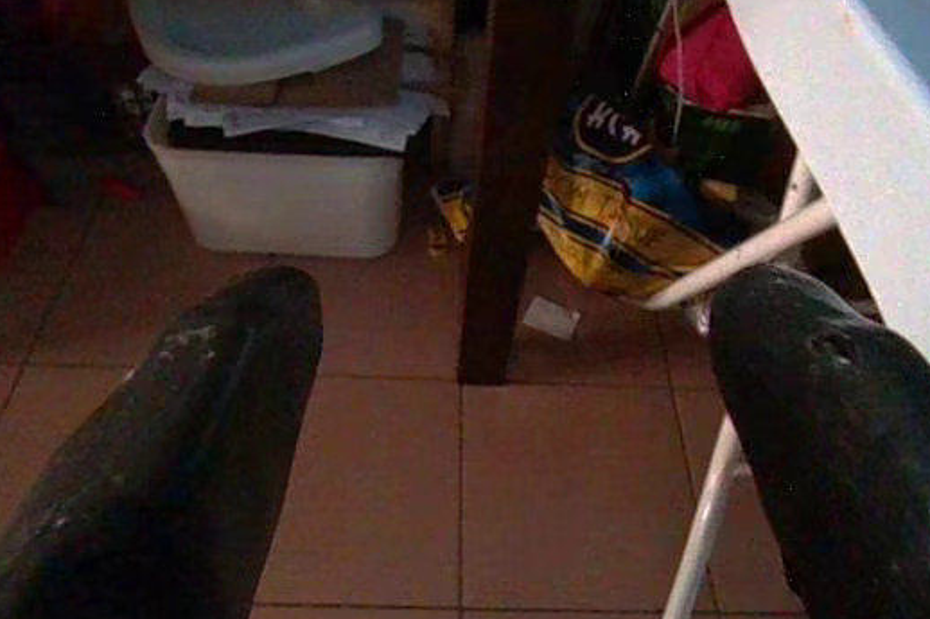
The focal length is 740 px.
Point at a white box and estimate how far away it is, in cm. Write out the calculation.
Position in the image: (245, 201)
Opposite edges: (162, 169), (397, 224)
Size in the image = sqrt((397 - 162)^2 + (224 - 169)^2) = 241 px
Real size ≈ 30.4 cm
Depth = focal length * real size / size in the image = 740 * 30.4 / 241 = 93.3 cm
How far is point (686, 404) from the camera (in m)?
0.914
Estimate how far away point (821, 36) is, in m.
0.212
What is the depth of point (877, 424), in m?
0.065
